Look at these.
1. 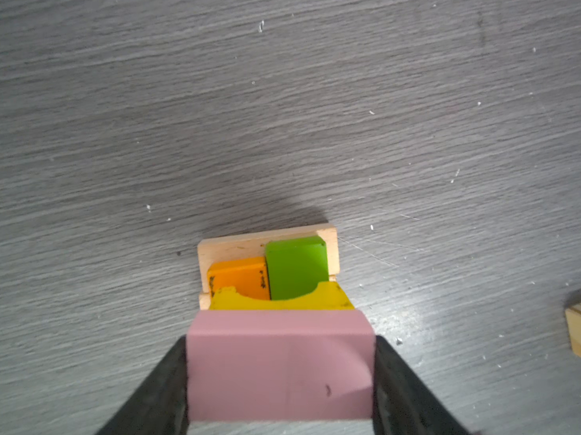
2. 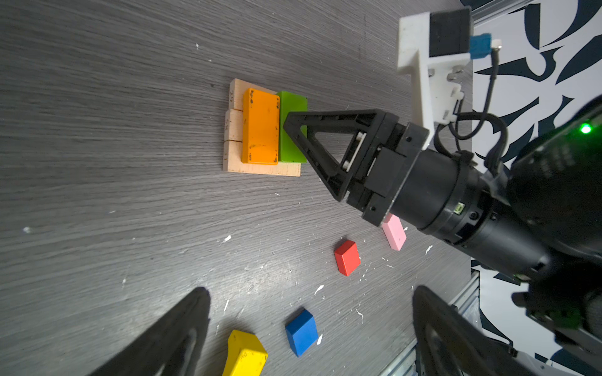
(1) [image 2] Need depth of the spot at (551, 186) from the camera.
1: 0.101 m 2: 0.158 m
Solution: 1
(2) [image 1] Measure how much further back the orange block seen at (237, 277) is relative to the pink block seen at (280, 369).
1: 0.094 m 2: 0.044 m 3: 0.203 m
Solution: 2
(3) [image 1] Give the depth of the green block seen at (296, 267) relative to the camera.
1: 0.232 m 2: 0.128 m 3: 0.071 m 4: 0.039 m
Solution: 2
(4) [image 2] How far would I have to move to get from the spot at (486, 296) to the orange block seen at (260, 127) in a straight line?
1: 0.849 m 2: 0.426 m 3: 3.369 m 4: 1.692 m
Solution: 1
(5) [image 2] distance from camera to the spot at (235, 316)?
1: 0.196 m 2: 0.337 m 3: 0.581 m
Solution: 1
